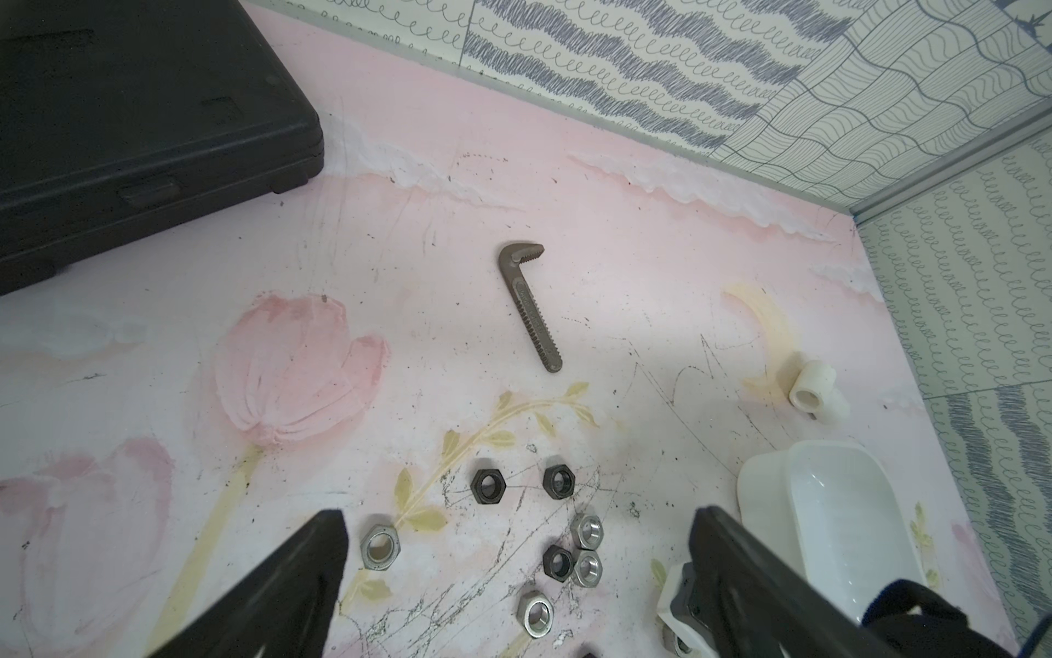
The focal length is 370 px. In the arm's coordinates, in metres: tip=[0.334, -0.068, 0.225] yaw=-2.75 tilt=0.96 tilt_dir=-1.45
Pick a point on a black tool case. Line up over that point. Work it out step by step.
Black tool case: pixel (143, 130)
Going straight down, the gripper lands at: (419, 516)
Error right in the picture: about -0.216 m
Error up in the picture: about 0.222 m
Picture right, in the arm's axes = (cos(yaw), sin(yaw)) = (cos(-2.75), sin(-2.75)) = (-0.924, -0.382)
Picture up, in the arm's axes = (-sin(yaw), cos(yaw)) = (0.382, -0.924)
Move = error right * picture right + error up * picture up = -0.216 * (-0.924, -0.382) + 0.222 * (0.382, -0.924) = (0.284, -0.123) m
Goal = tip + move = (0.334, -0.068) + (0.284, -0.123) = (0.618, -0.191) m
Length of the move = sqrt(0.284^2 + (-0.123)^2) = 0.309 m
Lined up already (within 0.02 m)? 0.309 >= 0.02, so no
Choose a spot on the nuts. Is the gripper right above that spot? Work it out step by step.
Nuts: pixel (488, 488)
Going straight down, the gripper lands at: (419, 516)
Error right in the picture: about 0.056 m
Error up in the picture: about 0.019 m
Picture right, in the arm's axes = (cos(yaw), sin(yaw)) = (cos(-2.75), sin(-2.75)) = (-0.924, -0.382)
Picture up, in the arm's axes = (-sin(yaw), cos(yaw)) = (0.382, -0.924)
Move = error right * picture right + error up * picture up = 0.056 * (-0.924, -0.382) + 0.019 * (0.382, -0.924) = (-0.044, -0.039) m
Goal = tip + move = (0.334, -0.068) + (-0.044, -0.039) = (0.290, -0.107) m
Length of the move = sqrt((-0.044)^2 + (-0.039)^2) = 0.059 m
Lined up (within 0.02 m)? 0.059 >= 0.02, so no
